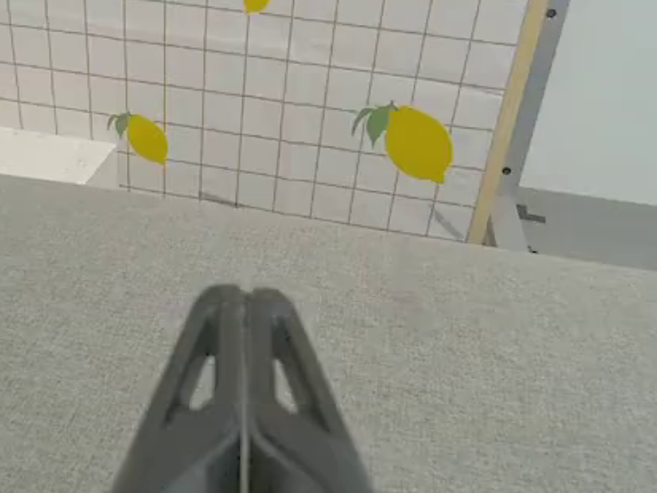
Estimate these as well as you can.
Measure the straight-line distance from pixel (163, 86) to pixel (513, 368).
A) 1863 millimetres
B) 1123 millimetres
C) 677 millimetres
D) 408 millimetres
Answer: C
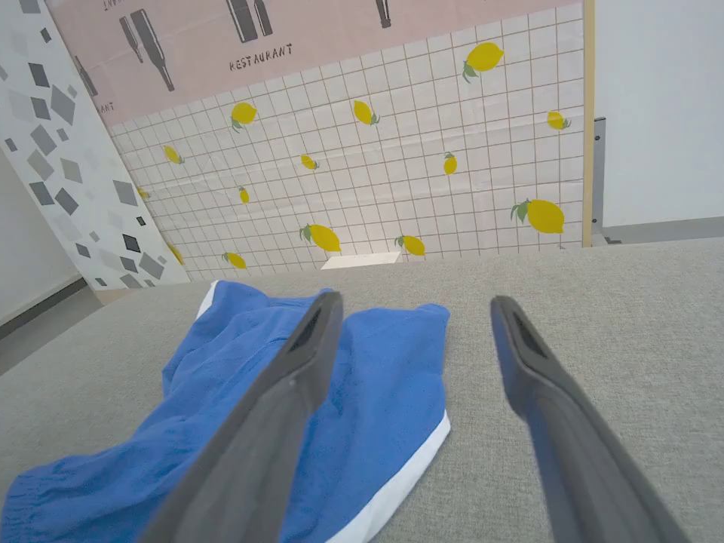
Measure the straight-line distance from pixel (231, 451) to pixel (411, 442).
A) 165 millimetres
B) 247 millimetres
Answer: A
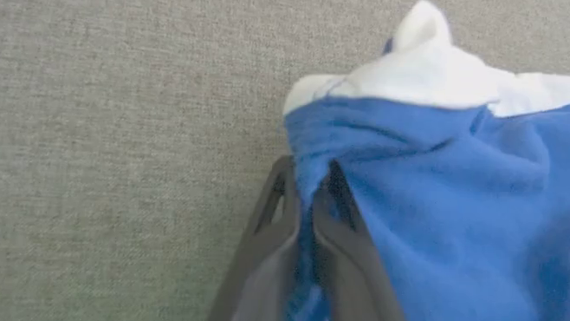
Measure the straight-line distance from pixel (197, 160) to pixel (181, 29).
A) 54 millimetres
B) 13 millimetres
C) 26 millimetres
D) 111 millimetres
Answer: A
